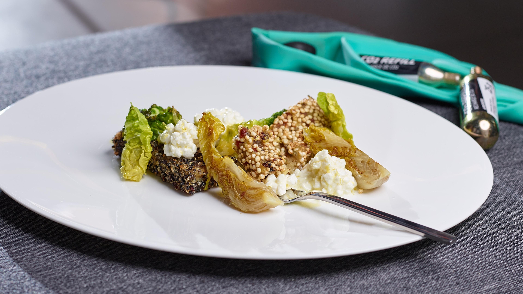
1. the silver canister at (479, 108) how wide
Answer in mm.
26 millimetres
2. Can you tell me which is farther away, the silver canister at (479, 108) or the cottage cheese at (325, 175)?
the silver canister
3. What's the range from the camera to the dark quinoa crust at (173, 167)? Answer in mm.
353 millimetres
